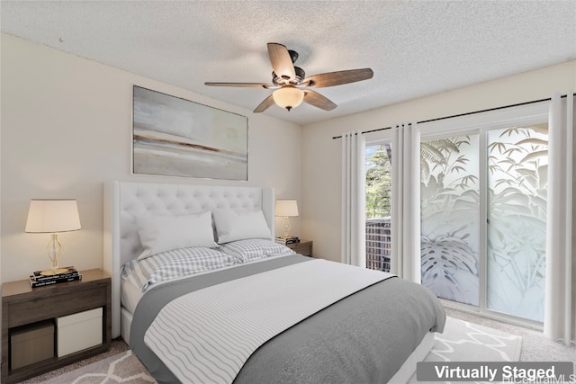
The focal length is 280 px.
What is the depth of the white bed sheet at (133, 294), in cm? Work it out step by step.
Opposite edges: (135, 285), (124, 307)
Real size ≈ 19.8 cm
Apparent size = sqrt((135 - 124)^2 + (307 - 285)^2) = 25 px
Distance from the camera = focal length * real size / apparent size = 280 * 19.8 / 25 = 221.8 cm
